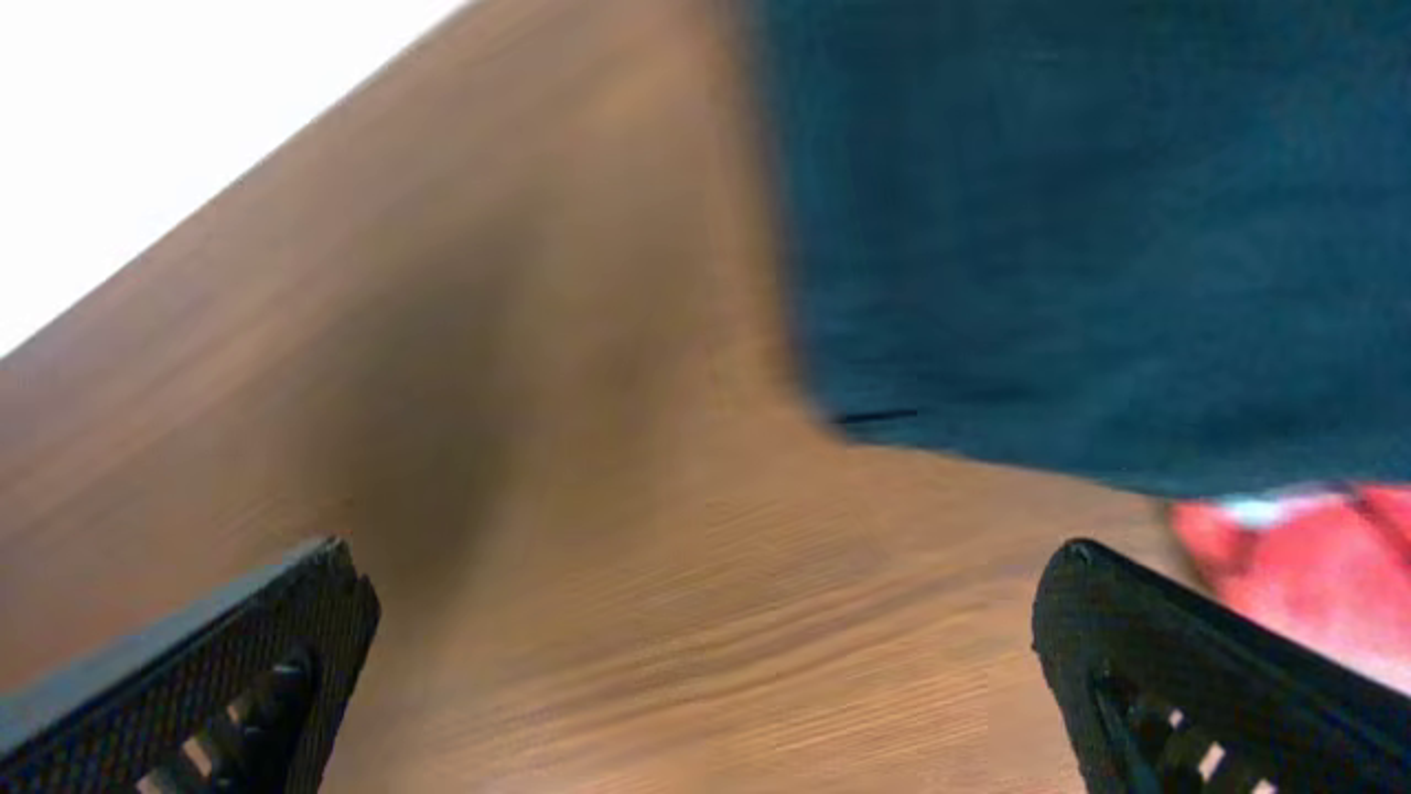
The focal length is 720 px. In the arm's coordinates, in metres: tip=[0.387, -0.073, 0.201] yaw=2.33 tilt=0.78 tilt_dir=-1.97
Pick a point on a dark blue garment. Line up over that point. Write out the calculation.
Dark blue garment: at (1094, 177)
Spot straight below the gripper: (894, 616)
Offset right in the image ≈ 0.089 m
Offset up in the image ≈ 0.162 m
Image right, in the arm's axes = (cos(yaw), sin(yaw)) = (cos(2.33), sin(2.33)) = (-0.688, 0.725)
Image up, in the arm's axes = (-sin(yaw), cos(yaw)) = (-0.725, -0.688)
Move = offset right × image right + offset up × image up = 0.089 × (-0.688, 0.725) + 0.162 × (-0.725, -0.688) = (-0.179, -0.047) m
New position = tip + move = (0.387, -0.073) + (-0.179, -0.047) = (0.208, -0.120) m
Distance to move = √((-0.179)² + (-0.047)²) = 0.185 m
Lined up before moving (within 0.02 m)? 0.185 ≥ 0.02, so no
